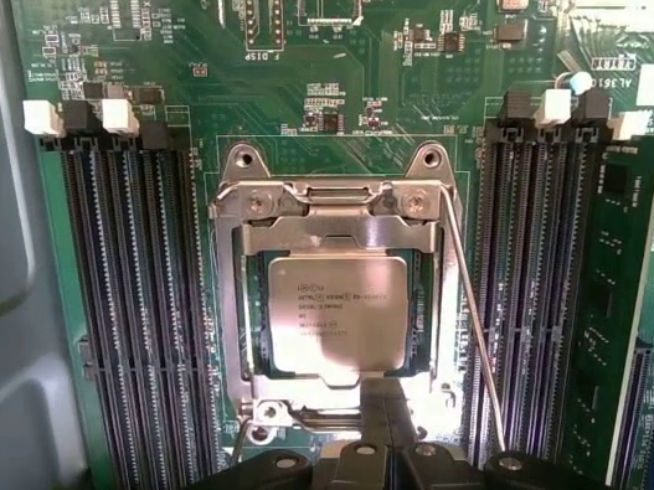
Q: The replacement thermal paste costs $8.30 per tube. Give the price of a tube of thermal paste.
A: A tube of thermal paste costs $8.30.
Q: Does the gap between the lens and the green motherboard @ (385, 71) exceed 0.3 m?
A: No
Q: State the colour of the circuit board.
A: The circuit board is green.
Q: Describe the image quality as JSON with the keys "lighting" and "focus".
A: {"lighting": "bright, with glare on the metal", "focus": "slightly soft"}
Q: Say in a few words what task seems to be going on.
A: Installing or removing a CPU
Q: Range to the point at (225, 204)?
A: 0.149 m
